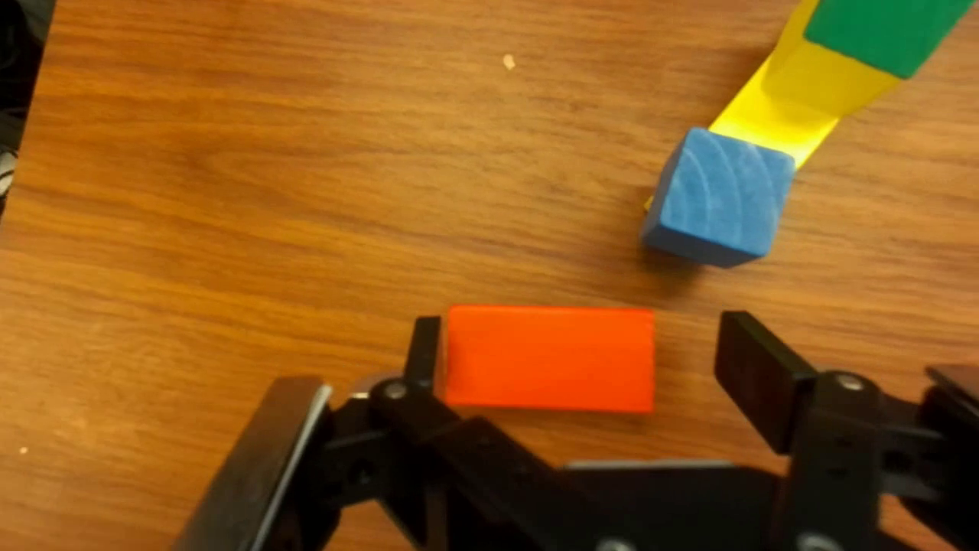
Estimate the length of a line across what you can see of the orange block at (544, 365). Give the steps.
Physical size ~ 3.0 cm
Opposite edges: (543, 409), (547, 306)
Apparent size = sqrt((547 - 543)**2 + (409 - 306)**2) = 103 px
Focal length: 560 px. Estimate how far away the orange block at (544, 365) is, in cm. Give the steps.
Depth = focal length * physical size / apparent size = 560 * 3.0 / 103 = 16.3 cm
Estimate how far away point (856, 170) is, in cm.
18.8
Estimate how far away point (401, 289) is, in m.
0.200
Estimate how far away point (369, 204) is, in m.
0.204
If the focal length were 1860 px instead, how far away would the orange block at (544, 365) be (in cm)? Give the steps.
Depth = focal length * physical size / apparent size = 1860 * 3.0 / 103 = 54.2 cm
